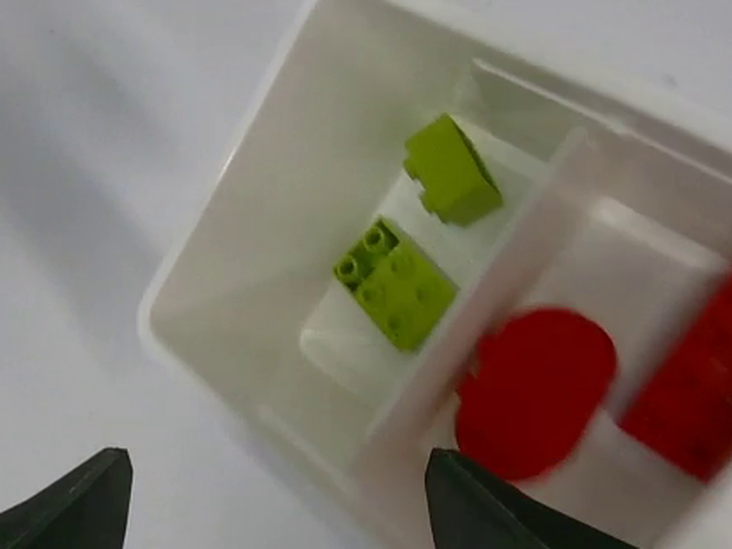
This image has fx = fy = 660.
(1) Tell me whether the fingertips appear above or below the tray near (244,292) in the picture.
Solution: below
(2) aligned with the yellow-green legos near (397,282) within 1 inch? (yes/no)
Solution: no
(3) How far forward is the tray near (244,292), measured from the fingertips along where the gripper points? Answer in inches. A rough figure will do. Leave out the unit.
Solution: 5
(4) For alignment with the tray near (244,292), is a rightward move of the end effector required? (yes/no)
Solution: no
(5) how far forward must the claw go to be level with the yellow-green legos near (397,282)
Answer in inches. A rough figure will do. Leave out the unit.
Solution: 5
